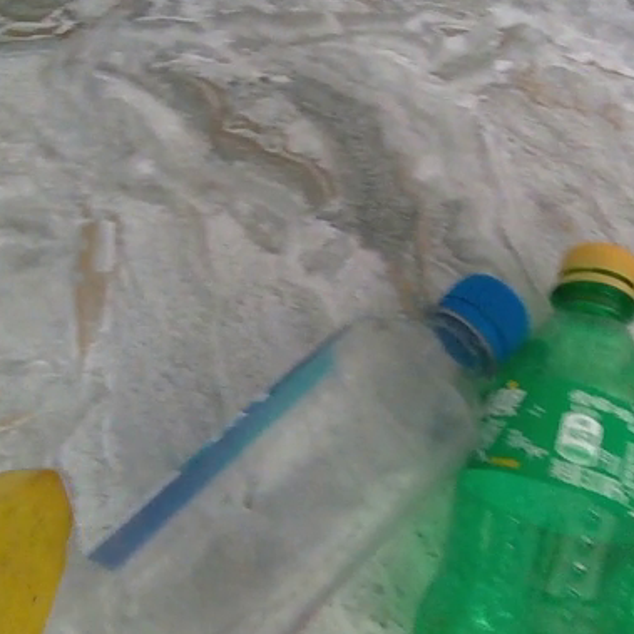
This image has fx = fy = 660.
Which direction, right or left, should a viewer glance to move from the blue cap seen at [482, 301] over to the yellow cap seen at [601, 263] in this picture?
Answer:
Right
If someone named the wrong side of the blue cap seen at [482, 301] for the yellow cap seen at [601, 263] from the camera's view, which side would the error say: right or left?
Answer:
Left
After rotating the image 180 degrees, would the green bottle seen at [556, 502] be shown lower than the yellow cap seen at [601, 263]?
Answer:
No
